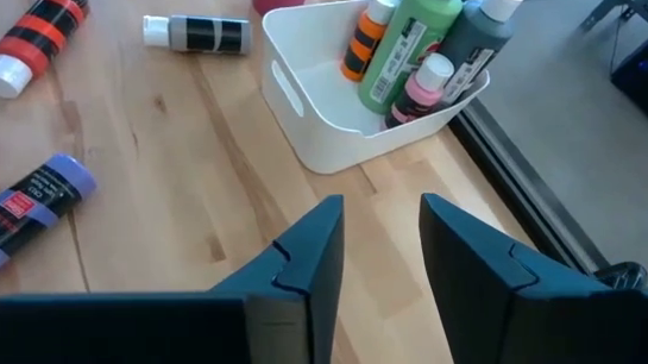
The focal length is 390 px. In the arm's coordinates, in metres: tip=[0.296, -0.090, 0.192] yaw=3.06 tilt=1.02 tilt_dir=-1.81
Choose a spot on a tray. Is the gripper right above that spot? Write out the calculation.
Tray: at (333, 139)
Where the gripper would land: (292, 344)
Offset right in the picture ≈ 0.010 m
Offset up in the picture ≈ 0.133 m
Picture right, in the arm's axes = (cos(yaw), sin(yaw)) = (cos(3.06), sin(3.06)) = (-0.997, 0.082)
Picture up, in the arm's axes = (-sin(yaw), cos(yaw)) = (-0.082, -0.997)
Move = offset right × picture right + offset up × picture up = 0.010 × (-0.997, 0.082) + 0.133 × (-0.082, -0.997) = (-0.021, -0.132) m
New position = tip + move = (0.296, -0.090) + (-0.021, -0.132) = (0.275, -0.222) m
Length of the move = √((-0.021)² + (-0.132)²) = 0.134 m
Lined up (within 0.02 m)? 0.134 ≥ 0.02, so no
